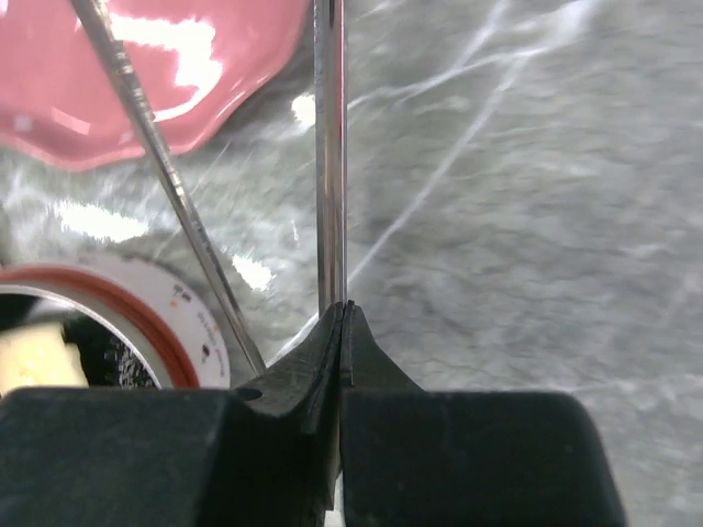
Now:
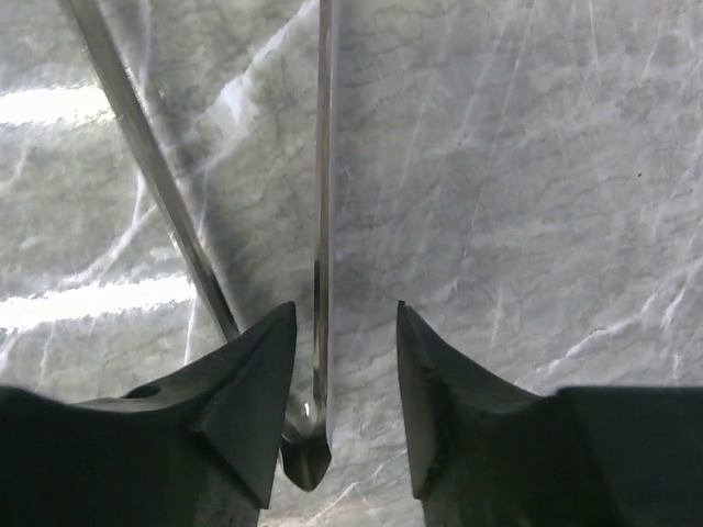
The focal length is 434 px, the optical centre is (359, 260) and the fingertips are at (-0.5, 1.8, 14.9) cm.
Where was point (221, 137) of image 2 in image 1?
[548, 37]
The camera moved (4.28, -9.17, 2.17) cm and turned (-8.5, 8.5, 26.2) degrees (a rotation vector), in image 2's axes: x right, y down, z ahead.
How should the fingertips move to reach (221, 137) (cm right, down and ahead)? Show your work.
Match in image 1: (548, 37)
Lens distortion: small
Corrected for the turn = (548, 37) rotated by (8.5, -8.5, -26.2) degrees = (355, -93)
Disparity in y = -93 - 137 = -230 px
Pixels from centre = -93 - 260 = -353 px
Depth = (focal length * move down - pixels from centre * move ahead) / disparity = (434 * (-9.17) - (-353) * 2.17) / (-230) = (-3979.78 - (-766.01)) / (-230) = -3213.77 / (-230) = 14.0 cm
Right of the camera = (x - centre x) * depth / focal length = (221 - 359) * 14.0 / 434 = -4.5 cm
Down from the camera = (y - centre y) * depth / focal length = (137 - 260) * 14.0 / 434 = -4.0 cm
Offset = (right, down, depth) - fingertips = (-4.5, -4.0, 14.0) - (-0.5, 1.8, 14.9) = (-4.0, -5.8, -0.9) cm
If I closed now, would that point be between the fingertips? no
